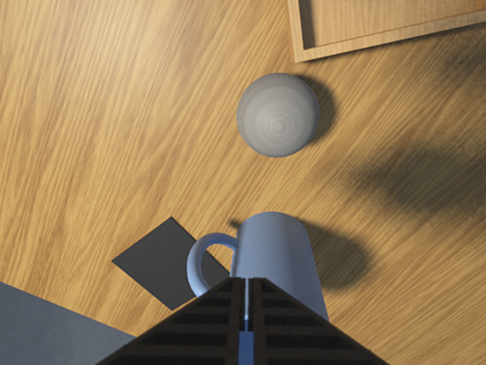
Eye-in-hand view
Figure out whether the tile near (168, 264) lies left or right of the hand.
left
Exercise: find the lateral displacement from the fingertips to the surface at (461, 28).
right 14.4 centimeters
How much approach distance remains between the fingertips and the ball near (277, 115)?
9.9 centimeters
The gripper needs to line up with the surface at (246, 240); what side-to-side move does that take?
left 0.1 centimeters
How far forward must the end effector still travel before its fingertips draw level with the tile near (168, 264)?
15.9 centimeters
How far into the scene is the surface at (246, 240), counting from the camera?
23.5 centimeters
Please say if the ball near (277, 115) is on the left or right of the tool.
right
Which side of the fingers is the mug near (269, 257) on, and how far over?
right 1.6 centimeters
